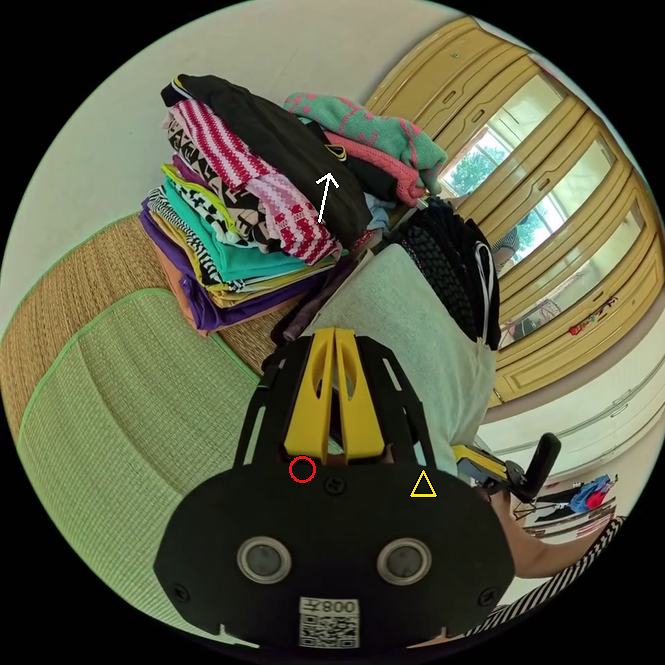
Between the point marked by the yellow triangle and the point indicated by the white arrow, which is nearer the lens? the point marked by the yellow triangle
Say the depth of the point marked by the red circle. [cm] 5 cm
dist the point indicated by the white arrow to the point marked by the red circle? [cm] 36 cm
